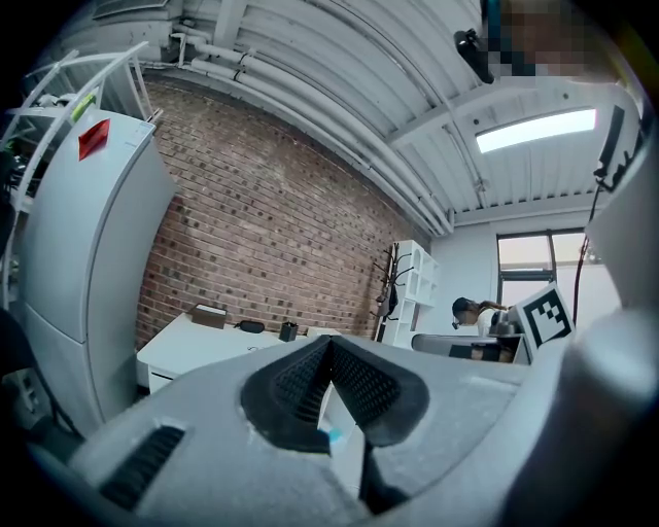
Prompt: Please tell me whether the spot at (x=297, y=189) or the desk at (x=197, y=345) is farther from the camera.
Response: The spot at (x=297, y=189)

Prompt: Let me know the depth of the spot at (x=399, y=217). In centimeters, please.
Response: 206.3 centimeters

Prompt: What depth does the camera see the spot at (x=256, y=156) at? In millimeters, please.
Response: 1042 millimeters

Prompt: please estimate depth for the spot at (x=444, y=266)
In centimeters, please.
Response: 227.1 centimeters

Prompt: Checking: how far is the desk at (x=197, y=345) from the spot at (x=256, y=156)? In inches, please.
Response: 51.9 inches

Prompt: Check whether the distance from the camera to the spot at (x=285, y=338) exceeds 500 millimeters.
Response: Yes

